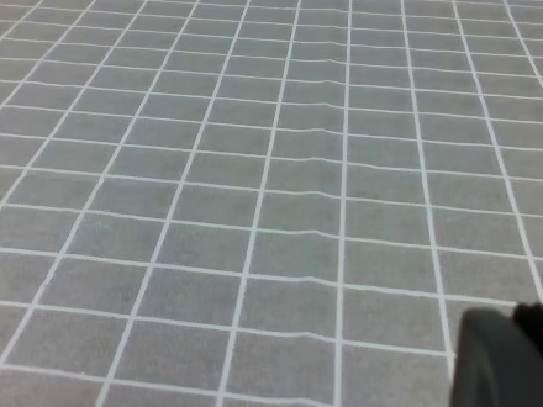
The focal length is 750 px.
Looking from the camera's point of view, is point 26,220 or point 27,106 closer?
point 26,220

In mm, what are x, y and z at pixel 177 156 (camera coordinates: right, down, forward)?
(-54, -27, 430)

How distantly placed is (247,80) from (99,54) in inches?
4.48

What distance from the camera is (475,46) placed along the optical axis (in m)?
0.577

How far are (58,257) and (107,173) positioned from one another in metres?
0.076

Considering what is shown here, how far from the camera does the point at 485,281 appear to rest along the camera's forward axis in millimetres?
356

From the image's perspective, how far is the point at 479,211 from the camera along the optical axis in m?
0.402

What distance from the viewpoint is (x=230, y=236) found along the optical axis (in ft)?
1.216

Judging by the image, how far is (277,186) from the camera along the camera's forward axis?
40.9 cm

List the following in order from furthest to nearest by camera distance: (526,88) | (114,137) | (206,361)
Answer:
(526,88) > (114,137) > (206,361)

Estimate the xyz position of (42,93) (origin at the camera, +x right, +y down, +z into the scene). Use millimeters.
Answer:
(-151, -73, 486)

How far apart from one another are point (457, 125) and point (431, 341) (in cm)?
19.3

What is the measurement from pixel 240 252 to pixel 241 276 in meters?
0.018

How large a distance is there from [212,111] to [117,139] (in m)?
0.067

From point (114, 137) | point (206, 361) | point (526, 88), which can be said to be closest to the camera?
point (206, 361)

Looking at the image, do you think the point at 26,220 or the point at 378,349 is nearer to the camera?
the point at 378,349

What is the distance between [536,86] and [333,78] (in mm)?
136

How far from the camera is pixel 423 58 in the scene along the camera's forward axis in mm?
556

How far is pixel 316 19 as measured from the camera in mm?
611

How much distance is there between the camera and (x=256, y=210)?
390 mm

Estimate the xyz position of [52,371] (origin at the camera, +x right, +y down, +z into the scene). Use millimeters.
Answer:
(-87, 67, 293)

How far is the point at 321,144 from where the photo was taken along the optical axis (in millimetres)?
448

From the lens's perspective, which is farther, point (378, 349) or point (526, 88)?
point (526, 88)
